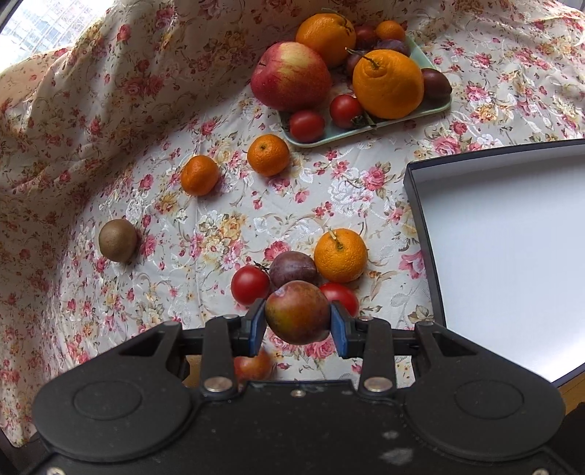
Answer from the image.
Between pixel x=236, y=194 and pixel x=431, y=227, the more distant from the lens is pixel x=236, y=194.
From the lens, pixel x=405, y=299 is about 21.2 cm away.
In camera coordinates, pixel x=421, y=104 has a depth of 23.4 cm.
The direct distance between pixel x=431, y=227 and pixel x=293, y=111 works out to 17.0 cm.
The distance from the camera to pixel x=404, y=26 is 25.2 cm.
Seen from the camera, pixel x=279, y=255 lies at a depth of 22.5 cm.
